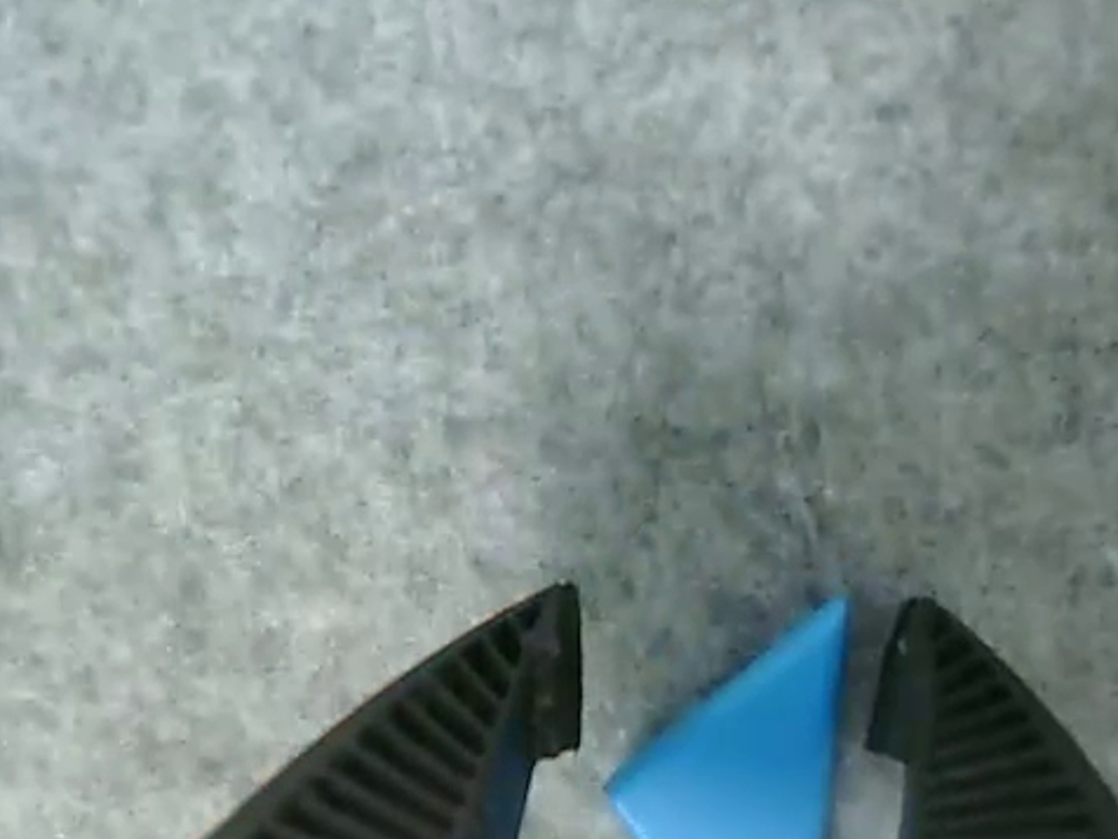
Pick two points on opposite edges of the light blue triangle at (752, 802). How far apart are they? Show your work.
Real size ≈ 2.5 cm
Edge pixels: (608, 790), (833, 810)
Size in the image = √((833 − 608)² + (810 − 790)²) = 226 px
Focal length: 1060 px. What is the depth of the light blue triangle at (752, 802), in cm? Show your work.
Depth = focal length × real size ÷ size in the image = 1060 × 2.5 ÷ 226 = 11.7 cm
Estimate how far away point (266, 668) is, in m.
0.138
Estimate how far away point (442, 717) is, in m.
0.103
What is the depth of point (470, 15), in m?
0.127
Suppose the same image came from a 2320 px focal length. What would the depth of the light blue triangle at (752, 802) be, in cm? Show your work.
Depth = focal length × real size ÷ size in the image = 2320 × 2.5 ÷ 226 = 25.7 cm
